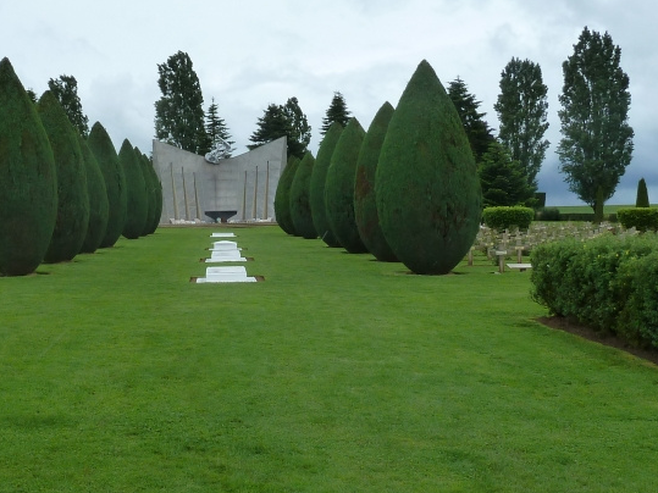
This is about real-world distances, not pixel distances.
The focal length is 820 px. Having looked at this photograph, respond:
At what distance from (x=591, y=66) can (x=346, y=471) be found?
155ft

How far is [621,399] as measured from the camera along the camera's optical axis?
628 cm

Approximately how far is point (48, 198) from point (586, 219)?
38.6m

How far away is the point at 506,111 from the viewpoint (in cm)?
5202

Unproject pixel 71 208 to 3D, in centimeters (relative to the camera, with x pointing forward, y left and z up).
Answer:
(1829, 592, 88)

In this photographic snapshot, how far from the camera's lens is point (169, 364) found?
23.0ft

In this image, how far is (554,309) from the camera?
33.5 ft

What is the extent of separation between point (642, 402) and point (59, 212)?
14.9m

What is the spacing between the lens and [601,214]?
4661 cm

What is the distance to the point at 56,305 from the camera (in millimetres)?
10948

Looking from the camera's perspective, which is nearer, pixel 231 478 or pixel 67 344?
pixel 231 478

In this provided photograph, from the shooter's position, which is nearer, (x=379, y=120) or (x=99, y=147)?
(x=379, y=120)

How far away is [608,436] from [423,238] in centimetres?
1113

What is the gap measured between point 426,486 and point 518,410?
1.80 metres

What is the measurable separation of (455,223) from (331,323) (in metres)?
7.30

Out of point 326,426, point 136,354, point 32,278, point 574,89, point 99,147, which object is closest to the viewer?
point 326,426

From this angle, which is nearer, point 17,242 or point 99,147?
point 17,242

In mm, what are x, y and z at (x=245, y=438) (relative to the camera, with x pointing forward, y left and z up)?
(4870, 497, -1138)

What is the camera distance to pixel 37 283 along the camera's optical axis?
1412cm

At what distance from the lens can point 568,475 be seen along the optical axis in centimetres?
447

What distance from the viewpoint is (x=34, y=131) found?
1549 cm

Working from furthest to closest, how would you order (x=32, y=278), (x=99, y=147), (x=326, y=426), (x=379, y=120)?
(x=99, y=147), (x=379, y=120), (x=32, y=278), (x=326, y=426)

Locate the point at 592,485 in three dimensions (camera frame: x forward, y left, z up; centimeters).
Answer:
(433, -129, -119)
